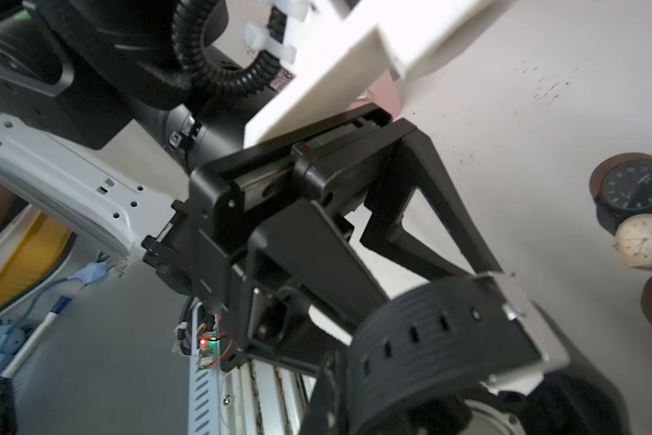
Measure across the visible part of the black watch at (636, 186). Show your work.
Actual span ≈ 3.9 cm
Edges: (624, 162), (650, 213)
Span in the image = √((650 - 624)² + (213 - 162)²) = 57 px
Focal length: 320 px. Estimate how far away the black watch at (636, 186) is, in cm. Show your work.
Distance from the camera = focal length · actual span / span in the image = 320 · 3.9 / 57 = 21.9 cm
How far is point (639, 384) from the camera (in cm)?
23.2
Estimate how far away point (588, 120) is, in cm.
39.8
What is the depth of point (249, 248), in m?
0.100
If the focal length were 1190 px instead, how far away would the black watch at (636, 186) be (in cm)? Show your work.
Distance from the camera = focal length · actual span / span in the image = 1190 · 3.9 / 57 = 81.4 cm
